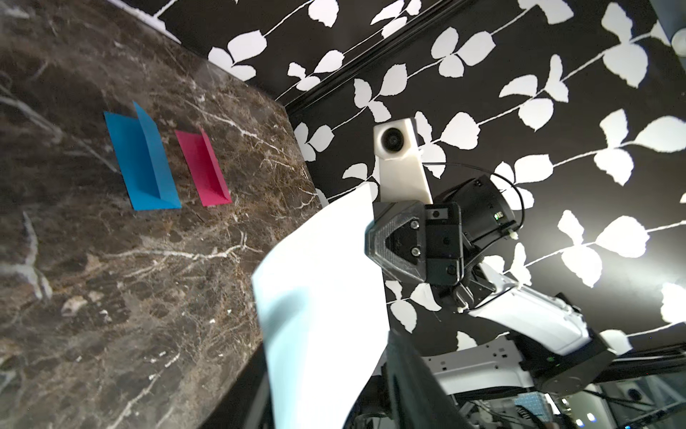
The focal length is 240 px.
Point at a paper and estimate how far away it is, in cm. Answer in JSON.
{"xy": [196, 146], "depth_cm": 39.6}
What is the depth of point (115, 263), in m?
0.242
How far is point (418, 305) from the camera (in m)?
0.798
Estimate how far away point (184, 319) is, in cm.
28.1
